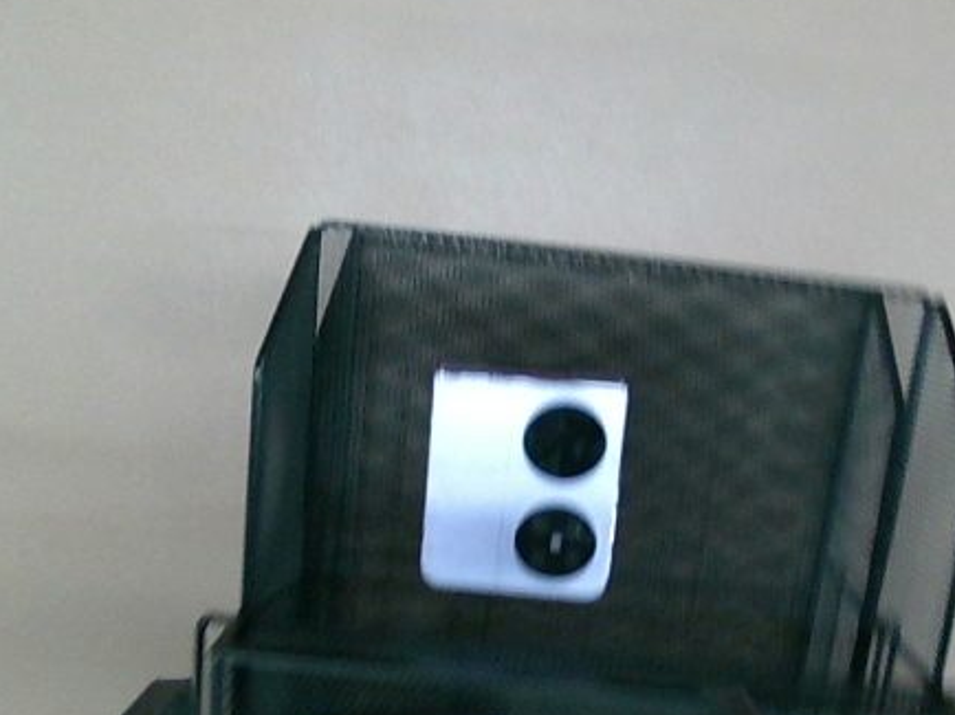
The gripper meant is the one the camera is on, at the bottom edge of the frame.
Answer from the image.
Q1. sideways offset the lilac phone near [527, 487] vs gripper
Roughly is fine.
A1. 2 cm to the right

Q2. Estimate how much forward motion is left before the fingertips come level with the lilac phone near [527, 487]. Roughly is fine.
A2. 16 cm

